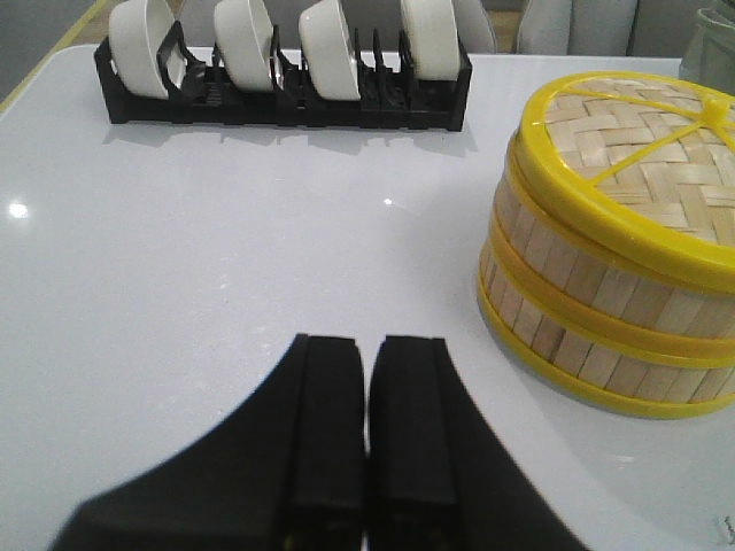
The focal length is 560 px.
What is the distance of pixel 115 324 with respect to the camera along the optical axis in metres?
0.42

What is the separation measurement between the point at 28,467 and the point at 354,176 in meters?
0.38

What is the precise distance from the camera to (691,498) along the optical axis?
13.54 inches

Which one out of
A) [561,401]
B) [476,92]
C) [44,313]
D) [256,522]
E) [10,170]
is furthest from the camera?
[476,92]

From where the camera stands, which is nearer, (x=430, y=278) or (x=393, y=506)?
(x=393, y=506)

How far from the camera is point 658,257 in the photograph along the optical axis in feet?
0.99

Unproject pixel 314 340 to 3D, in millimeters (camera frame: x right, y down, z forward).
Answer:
(-11, 18, 112)

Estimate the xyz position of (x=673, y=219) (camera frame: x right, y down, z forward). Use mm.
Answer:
(167, -16, 310)

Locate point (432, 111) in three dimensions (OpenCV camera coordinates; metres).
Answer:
(0.074, -0.160, 0.655)

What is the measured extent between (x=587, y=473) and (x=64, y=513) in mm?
308

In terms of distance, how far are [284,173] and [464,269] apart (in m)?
0.22

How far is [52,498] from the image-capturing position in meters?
0.32

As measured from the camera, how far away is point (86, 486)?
1.084 ft

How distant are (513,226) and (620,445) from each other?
0.16 m

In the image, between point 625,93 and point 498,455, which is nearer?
point 498,455

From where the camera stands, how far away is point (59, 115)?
2.114ft

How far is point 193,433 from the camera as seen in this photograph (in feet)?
1.18

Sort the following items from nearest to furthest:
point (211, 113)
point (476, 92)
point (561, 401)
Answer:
point (561, 401)
point (211, 113)
point (476, 92)

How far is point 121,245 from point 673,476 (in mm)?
450

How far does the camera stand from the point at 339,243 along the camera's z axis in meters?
0.51

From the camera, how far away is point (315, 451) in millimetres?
80

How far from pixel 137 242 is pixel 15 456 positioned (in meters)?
0.20
